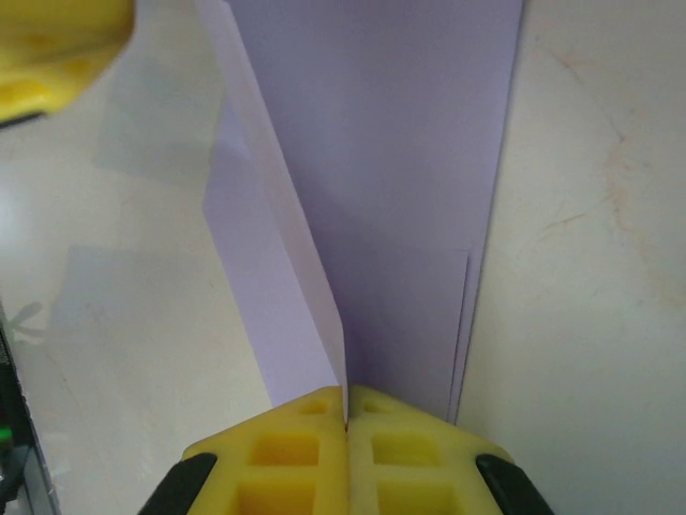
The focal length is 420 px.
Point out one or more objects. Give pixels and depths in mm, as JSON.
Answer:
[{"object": "sheet", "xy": [406, 161], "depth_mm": 95}]

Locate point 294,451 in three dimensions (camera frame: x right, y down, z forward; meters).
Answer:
(-0.008, 0.034, 0.073)

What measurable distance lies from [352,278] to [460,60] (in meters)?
0.054

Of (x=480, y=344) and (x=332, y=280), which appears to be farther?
(x=332, y=280)

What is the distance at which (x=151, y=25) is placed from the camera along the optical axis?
194 millimetres

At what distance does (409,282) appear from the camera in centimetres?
9.2

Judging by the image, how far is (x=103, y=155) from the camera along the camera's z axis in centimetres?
22.1

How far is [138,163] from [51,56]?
12.7cm

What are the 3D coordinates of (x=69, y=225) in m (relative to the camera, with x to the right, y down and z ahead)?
(-0.162, -0.019, 0.249)

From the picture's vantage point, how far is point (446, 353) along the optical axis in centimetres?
8.6

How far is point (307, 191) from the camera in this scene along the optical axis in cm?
11.6

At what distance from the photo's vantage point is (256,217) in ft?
0.424

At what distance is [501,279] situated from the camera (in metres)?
0.080

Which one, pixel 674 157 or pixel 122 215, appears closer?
pixel 674 157

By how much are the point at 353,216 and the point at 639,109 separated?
6.0 centimetres

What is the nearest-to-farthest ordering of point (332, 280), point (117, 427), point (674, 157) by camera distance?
point (674, 157), point (332, 280), point (117, 427)

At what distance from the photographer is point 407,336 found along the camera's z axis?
91mm

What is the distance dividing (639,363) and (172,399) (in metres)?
0.146
